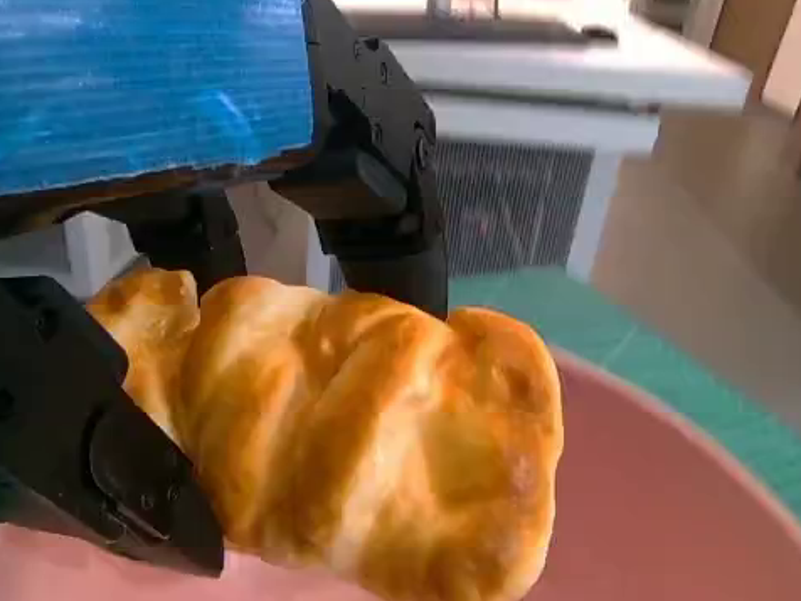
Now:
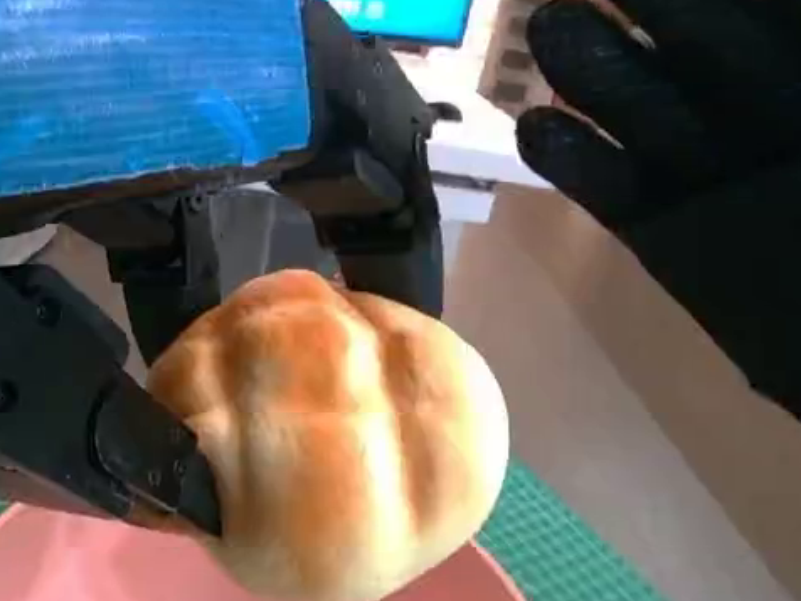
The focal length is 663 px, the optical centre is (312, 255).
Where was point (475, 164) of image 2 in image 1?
[634, 87]
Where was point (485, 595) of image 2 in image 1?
[712, 504]
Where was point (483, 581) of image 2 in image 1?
[708, 488]
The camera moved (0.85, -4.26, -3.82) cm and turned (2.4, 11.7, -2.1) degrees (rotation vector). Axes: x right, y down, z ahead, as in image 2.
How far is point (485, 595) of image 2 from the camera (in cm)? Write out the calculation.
Match in image 1: (712, 504)
Lens distortion: small
With the camera's turn undone = (712, 504) rotated by (-2.4, -11.7, 2.1) degrees = (541, 523)
Disparity in y = 523 - 595 = -72 px
Pixels from centre = 523 - 255 = 268 px
Depth = (focal length × move down - pixels from centre × move ahead) / disparity = (663 × (-4.26) - 268 × (-3.82)) / (-72) = (-2824.38 - (-1023.76)) / (-72) = -1800.62 / (-72) = 25.0 cm
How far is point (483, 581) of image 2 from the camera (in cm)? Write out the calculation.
Match in image 1: (708, 488)
Lens distortion: small
With the camera's turn undone = (708, 488) rotated by (-2.4, -11.7, 2.1) degrees = (538, 508)
Disparity in y = 508 - 581 = -73 px
Pixels from centre = 508 - 255 = 253 px
Depth = (focal length × move down - pixels from centre × move ahead) / disparity = (663 × (-4.26) - 253 × (-3.82)) / (-73) = (-2824.38 - (-966.46)) / (-73) = -1857.92 / (-73) = 25.5 cm
